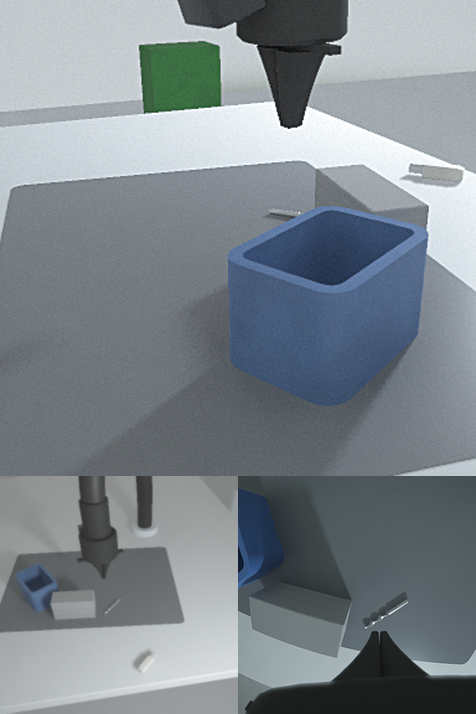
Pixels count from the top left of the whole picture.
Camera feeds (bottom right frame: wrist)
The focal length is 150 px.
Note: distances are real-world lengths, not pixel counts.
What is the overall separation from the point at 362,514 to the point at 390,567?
0.066 metres

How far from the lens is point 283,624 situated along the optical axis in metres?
0.134

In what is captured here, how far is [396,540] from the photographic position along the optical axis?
0.516ft

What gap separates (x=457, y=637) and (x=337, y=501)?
0.243 metres

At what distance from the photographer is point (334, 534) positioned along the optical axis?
161 mm

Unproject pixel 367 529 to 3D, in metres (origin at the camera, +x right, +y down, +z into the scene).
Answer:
(0.011, -0.071, 0.157)

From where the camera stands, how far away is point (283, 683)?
25.6 centimetres

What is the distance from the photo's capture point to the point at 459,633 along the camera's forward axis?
0.186 metres

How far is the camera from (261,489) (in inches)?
5.76

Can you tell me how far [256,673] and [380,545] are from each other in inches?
13.85

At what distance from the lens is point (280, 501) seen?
0.498 ft

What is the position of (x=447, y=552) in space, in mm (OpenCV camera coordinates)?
(106, -50, 154)

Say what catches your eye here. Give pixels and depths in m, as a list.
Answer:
- bin (249, 538): 0.116 m
- block (300, 617): 0.130 m

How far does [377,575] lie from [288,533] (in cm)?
11.9

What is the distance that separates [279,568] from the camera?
0.179 meters
